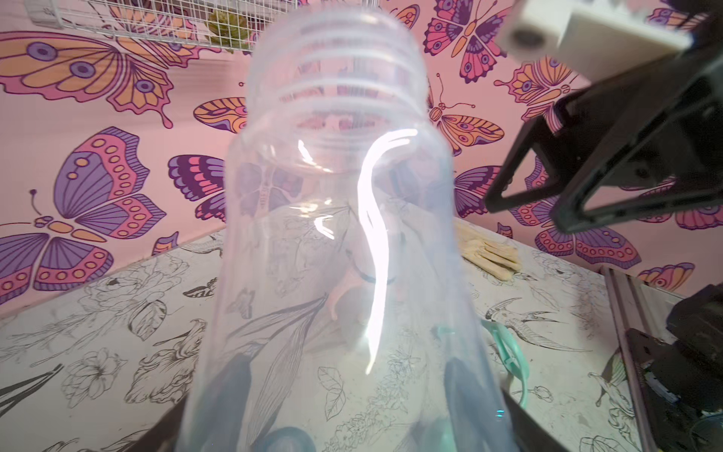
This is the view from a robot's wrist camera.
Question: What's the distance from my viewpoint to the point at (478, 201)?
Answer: 71.8 centimeters from the camera.

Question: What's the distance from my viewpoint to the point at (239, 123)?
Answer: 55.0 centimeters from the camera.

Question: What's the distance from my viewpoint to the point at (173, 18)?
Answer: 39.1 centimeters from the camera.

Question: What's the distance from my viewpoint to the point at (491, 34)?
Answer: 57.5 centimeters from the camera.

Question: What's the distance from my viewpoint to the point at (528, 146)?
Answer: 20.3 centimeters from the camera.

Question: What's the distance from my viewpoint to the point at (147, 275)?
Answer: 42.6 centimeters from the camera.

